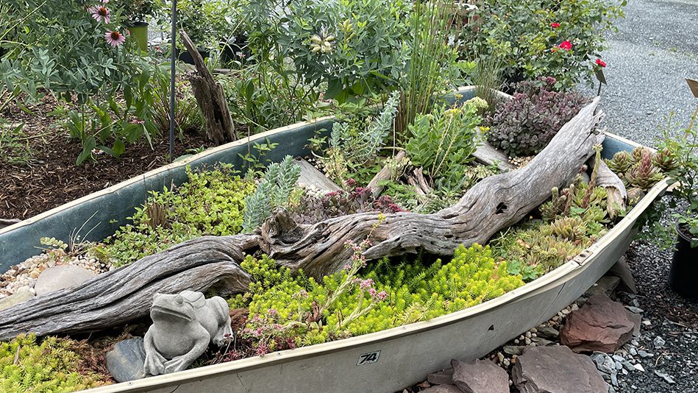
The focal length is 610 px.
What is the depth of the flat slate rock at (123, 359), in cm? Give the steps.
Edge pixels: (125, 339), (125, 382)
Real size ≈ 15.8 cm
Apparent size = 382 - 339 = 43 px
Distance from the camera = focal length * real size / apparent size = 610 * 15.8 / 43 = 224.1 cm
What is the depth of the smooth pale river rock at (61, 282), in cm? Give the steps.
Edge pixels: (34, 289), (96, 273)
Real size ≈ 27.5 cm
Apparent size = sqrt((96 - 34)^2 + (289 - 273)^2) = 64 px
Distance from the camera = focal length * real size / apparent size = 610 * 27.5 / 64 = 262.1 cm
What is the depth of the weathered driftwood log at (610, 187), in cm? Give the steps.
Edge pixels: (599, 158), (623, 215)
Real size ≈ 34.2 cm
Apparent size = sqrt((623 - 599)^2 + (215 - 158)^2) = 62 px
Distance from the camera = focal length * real size / apparent size = 610 * 34.2 / 62 = 336.5 cm
